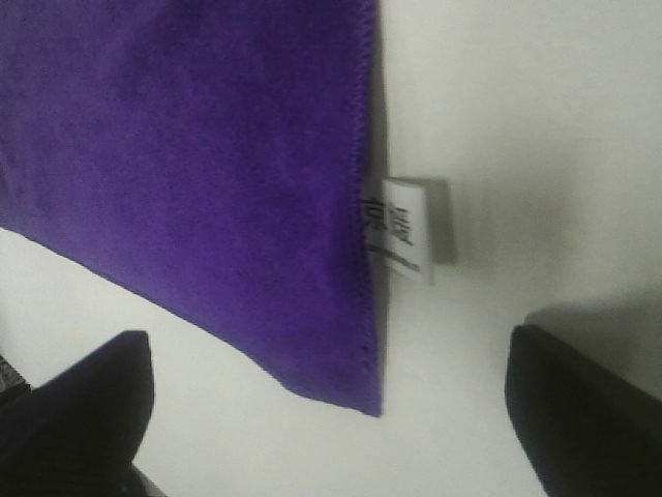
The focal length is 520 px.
The distance between the camera and the tag at [403, 229] comes out to 12 centimeters.
The distance between the camera and pixel [415, 278] comes out to 12 centimeters.
The camera sees pixel [367, 312] at a depth of 13 centimeters.
Comparing pixel [391, 443] with pixel [590, 108], the object at greater depth is pixel [391, 443].
